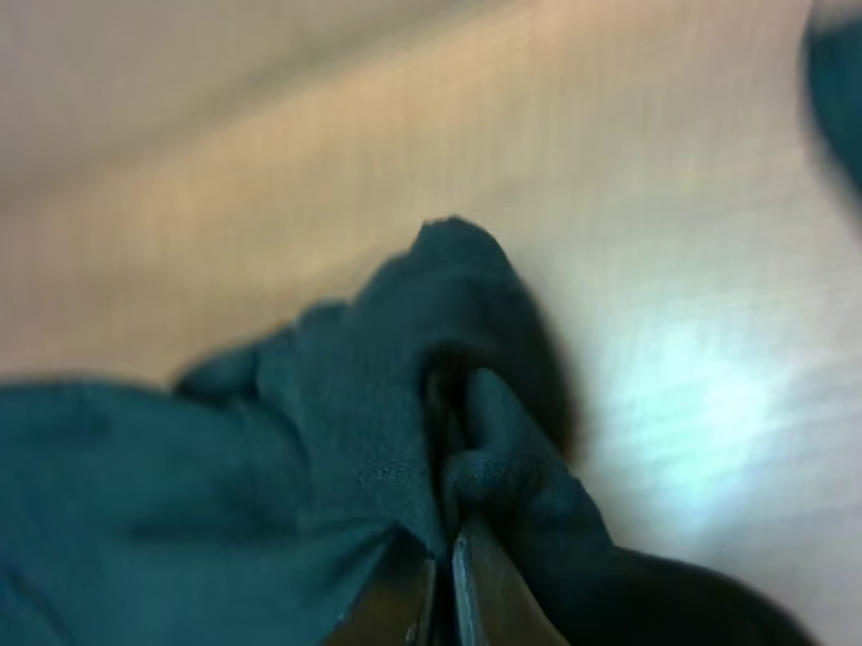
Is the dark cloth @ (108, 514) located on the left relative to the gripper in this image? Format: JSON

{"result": true}

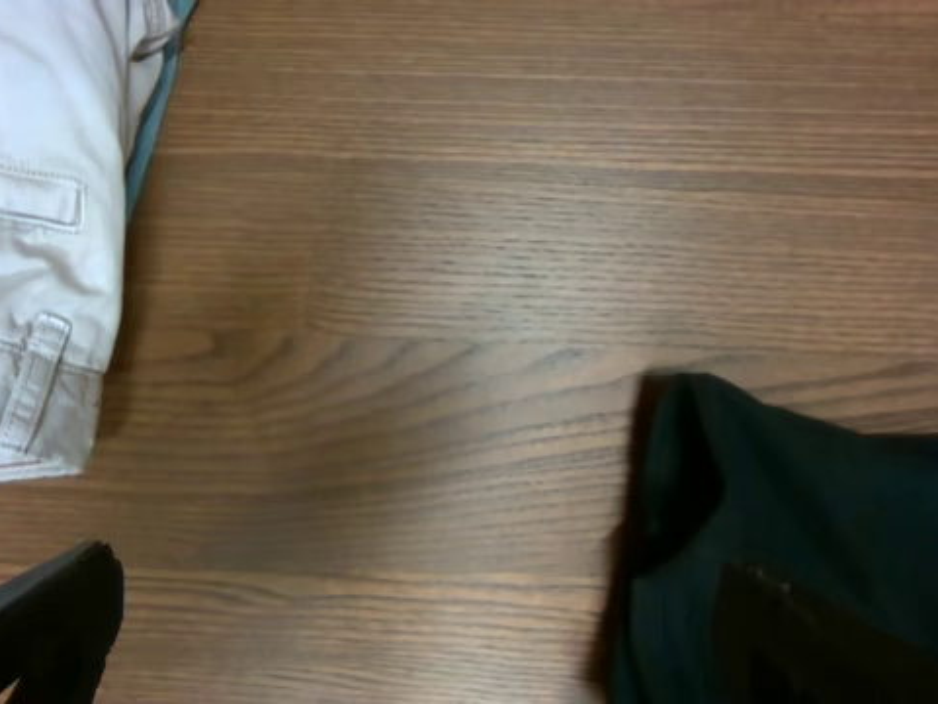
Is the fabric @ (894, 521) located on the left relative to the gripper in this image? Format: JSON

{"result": false}

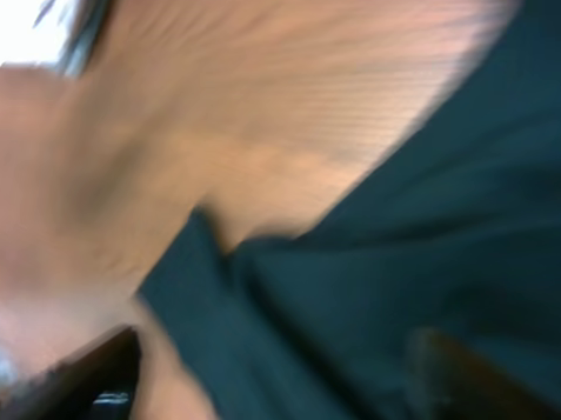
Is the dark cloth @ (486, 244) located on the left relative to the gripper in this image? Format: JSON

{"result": false}

